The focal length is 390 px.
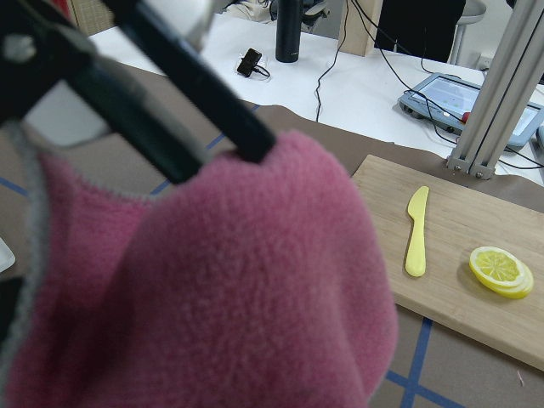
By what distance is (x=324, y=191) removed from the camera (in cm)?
10.9

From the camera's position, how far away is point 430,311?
437mm

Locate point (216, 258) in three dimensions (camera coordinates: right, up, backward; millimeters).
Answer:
(-14, -14, -98)

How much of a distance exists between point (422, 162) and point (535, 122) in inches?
11.72

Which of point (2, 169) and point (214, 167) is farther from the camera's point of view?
point (2, 169)

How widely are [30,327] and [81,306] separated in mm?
14

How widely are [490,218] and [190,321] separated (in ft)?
1.817

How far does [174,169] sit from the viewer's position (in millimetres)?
111

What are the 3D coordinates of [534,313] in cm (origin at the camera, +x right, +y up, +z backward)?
(29.1, -12.3, -43.4)

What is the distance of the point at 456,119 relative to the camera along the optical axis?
793 mm

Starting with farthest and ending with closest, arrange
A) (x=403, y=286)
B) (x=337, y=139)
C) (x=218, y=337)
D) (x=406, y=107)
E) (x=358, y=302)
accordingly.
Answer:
(x=406, y=107), (x=337, y=139), (x=403, y=286), (x=358, y=302), (x=218, y=337)

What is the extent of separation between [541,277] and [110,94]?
53.1 cm

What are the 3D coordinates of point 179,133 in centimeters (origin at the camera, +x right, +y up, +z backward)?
(-2.7, 2.0, -11.4)

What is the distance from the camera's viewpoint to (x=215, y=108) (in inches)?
4.09

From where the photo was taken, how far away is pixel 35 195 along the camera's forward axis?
0.383 ft

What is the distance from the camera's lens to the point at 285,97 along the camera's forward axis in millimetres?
893

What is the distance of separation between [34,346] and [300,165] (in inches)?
3.67

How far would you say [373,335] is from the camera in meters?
0.132

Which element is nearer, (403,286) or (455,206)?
(403,286)

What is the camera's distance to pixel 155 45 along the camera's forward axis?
0.335 feet

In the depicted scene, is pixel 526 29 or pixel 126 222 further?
pixel 526 29

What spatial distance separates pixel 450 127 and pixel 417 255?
41.0cm

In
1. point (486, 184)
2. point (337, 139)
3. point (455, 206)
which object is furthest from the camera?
point (337, 139)
